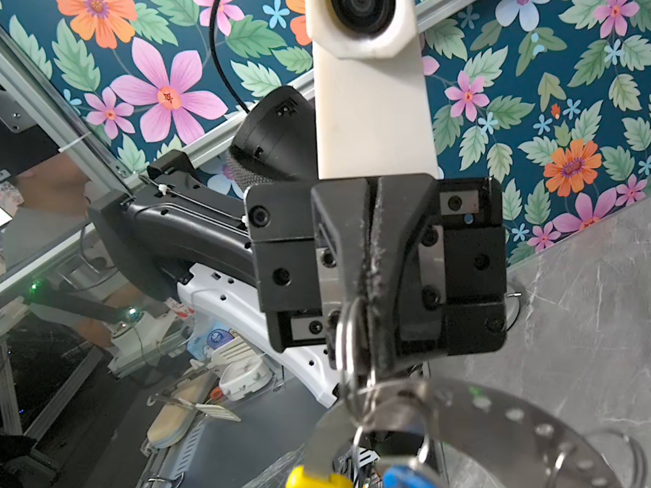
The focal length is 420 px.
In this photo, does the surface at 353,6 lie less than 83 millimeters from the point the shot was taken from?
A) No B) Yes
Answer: A)
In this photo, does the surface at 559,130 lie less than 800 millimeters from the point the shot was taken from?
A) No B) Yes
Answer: B)
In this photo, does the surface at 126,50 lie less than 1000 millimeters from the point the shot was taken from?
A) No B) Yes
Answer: B)
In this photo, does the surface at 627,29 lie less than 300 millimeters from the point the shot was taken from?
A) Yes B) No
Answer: B)
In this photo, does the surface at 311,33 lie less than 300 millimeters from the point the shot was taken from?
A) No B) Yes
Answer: B)
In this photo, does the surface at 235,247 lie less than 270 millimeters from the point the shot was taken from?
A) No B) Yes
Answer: A)
